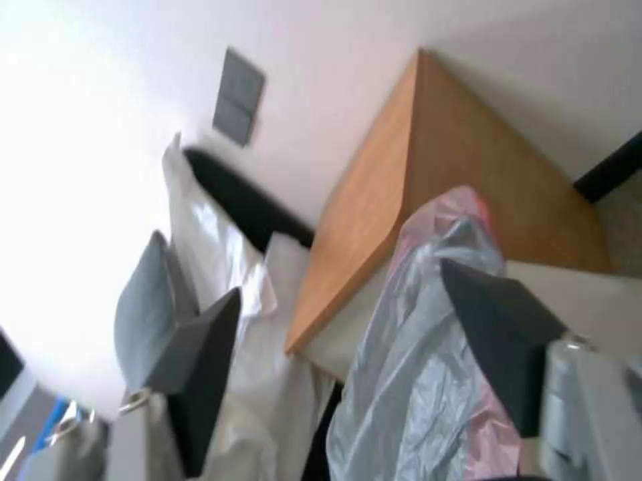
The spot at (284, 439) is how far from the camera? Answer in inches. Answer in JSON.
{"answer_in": 25.3}
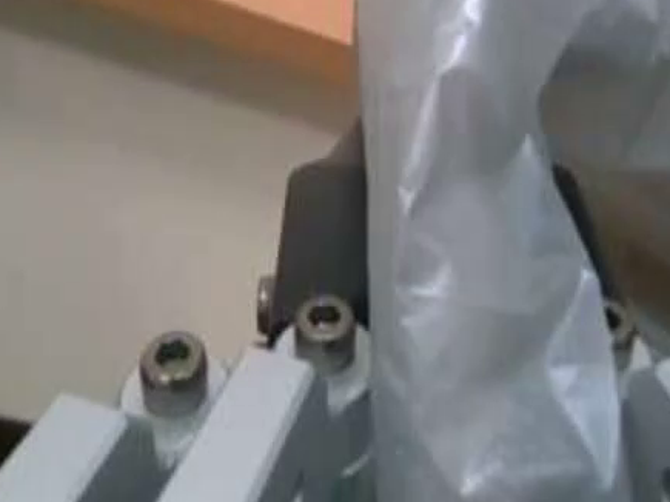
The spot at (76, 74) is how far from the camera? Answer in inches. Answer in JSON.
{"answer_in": 10.8}
